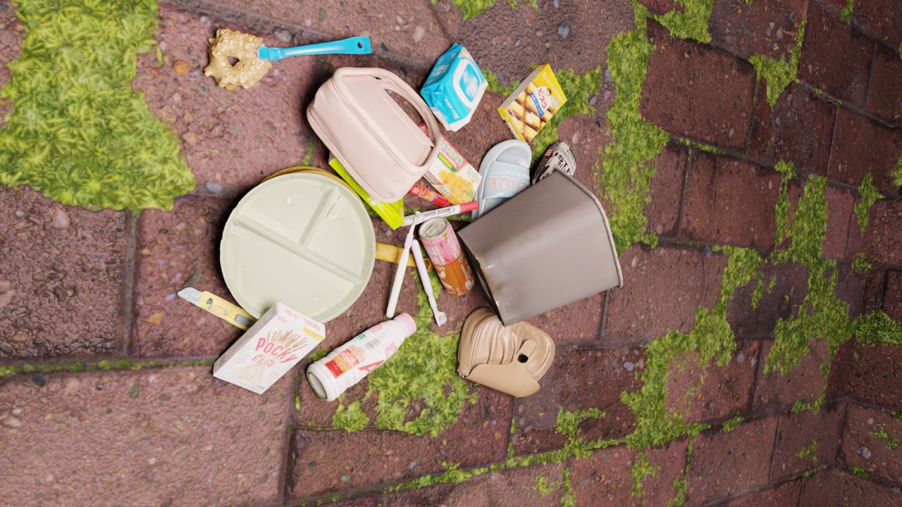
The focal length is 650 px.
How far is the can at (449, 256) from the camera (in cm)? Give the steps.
Opposite edges: (429, 219), (466, 293)
True size ≈ 14.5 cm
Apparent size = √((466 - 429)² + (293 - 219)²) = 83 px
Distance = focal length × true size / apparent size = 650 × 14.5 / 83 = 113.6 cm
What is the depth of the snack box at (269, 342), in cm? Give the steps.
Opposite edges: (233, 384), (305, 316)
True size ≈ 14.5 cm
Apparent size = √((305 - 233)² + (384 - 316)²) = 99 px
Distance = focal length × true size / apparent size = 650 × 14.5 / 99 = 95.2 cm
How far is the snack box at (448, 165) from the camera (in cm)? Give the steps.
Opposite edges: (442, 135), (472, 201)
True size ≈ 12.7 cm
Apparent size = √((472 - 442)² + (201 - 135)²) = 72 px
Distance = focal length × true size / apparent size = 650 × 12.7 / 72 = 114.7 cm
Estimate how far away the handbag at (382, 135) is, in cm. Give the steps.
Opposite edges: (326, 80), (423, 176)
True size ≈ 20.9 cm
Apparent size = √((423 - 326)² + (176 - 80)²) = 136 px
Distance = focal length × true size / apparent size = 650 × 20.9 / 136 = 99.9 cm
